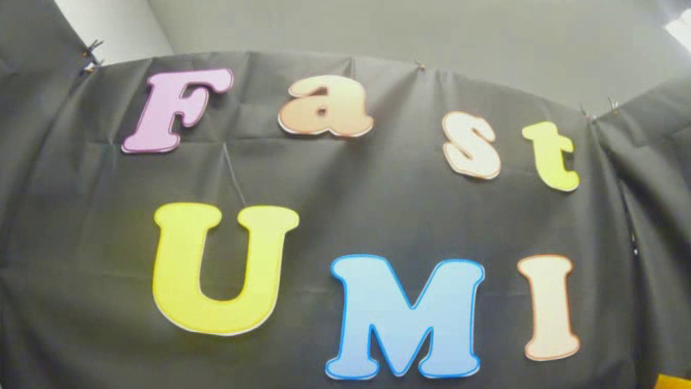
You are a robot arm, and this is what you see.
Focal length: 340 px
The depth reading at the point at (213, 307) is 23.5 inches.
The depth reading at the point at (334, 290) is 24.6 inches.
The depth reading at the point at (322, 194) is 27.5 inches.
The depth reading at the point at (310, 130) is 30.0 inches.
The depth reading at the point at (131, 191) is 26.8 inches.
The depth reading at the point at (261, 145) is 28.8 inches.
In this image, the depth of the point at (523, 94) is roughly 32.1 inches.
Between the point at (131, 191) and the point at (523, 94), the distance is 41.9 inches.
